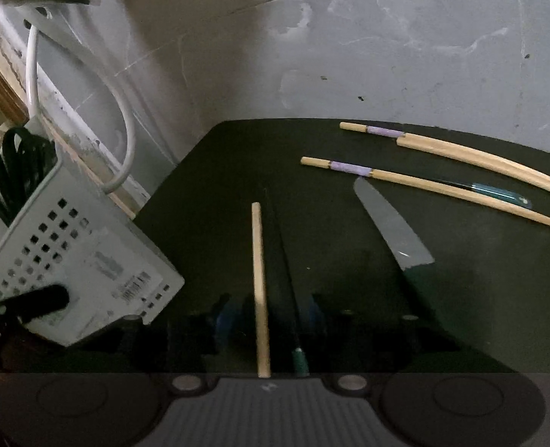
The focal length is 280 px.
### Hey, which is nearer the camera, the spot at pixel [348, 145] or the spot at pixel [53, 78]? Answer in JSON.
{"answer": "spot at pixel [348, 145]"}

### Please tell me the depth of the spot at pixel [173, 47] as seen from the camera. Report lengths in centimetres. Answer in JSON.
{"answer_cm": 30.3}

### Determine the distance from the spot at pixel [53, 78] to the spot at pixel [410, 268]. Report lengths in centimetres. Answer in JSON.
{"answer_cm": 60.7}

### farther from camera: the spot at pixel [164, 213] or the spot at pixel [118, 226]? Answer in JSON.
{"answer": "spot at pixel [164, 213]"}

